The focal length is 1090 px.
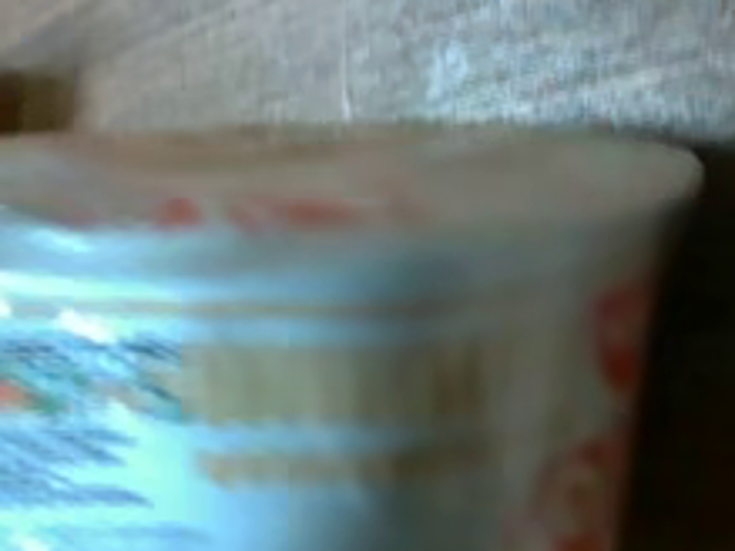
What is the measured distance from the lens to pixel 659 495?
0.139m

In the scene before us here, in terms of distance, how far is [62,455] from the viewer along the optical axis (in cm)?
8.8

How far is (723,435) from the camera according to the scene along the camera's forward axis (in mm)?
132

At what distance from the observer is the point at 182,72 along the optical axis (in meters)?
0.216

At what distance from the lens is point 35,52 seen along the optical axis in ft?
0.858

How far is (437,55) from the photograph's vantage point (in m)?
0.166

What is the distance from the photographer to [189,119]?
216 millimetres

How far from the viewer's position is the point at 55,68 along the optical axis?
0.833 ft

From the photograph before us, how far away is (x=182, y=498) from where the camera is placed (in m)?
0.087
